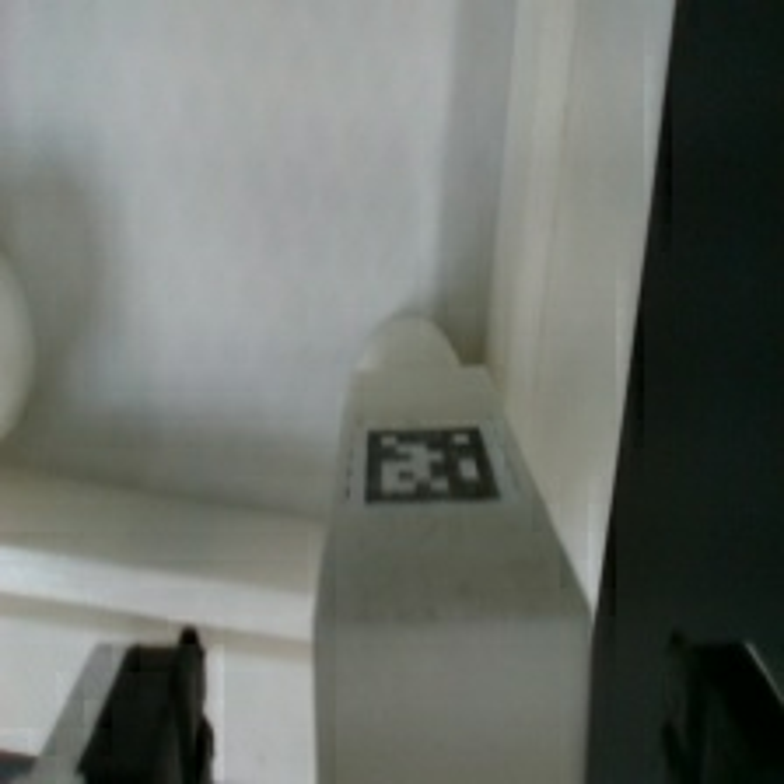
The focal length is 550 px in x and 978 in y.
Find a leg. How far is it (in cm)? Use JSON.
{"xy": [439, 579], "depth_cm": 6.5}
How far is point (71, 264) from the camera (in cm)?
14.3
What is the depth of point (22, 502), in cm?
14.2
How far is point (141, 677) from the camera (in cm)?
7.6
